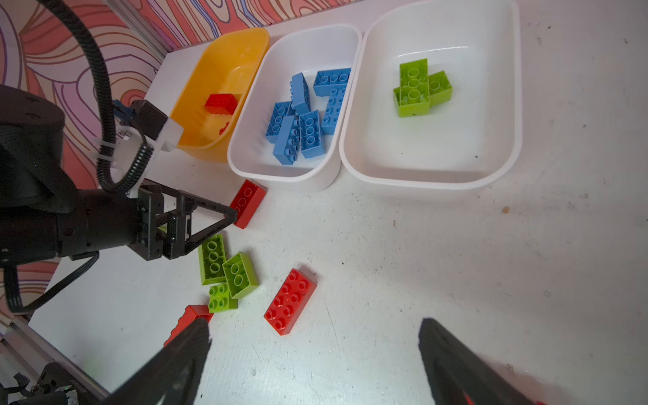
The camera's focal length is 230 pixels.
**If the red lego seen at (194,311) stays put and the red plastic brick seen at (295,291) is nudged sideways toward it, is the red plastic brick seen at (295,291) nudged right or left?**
Left.

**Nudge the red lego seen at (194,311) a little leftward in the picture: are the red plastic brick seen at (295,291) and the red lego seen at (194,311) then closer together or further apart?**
Further apart.

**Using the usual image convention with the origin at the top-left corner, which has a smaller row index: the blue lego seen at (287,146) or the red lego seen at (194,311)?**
The blue lego.

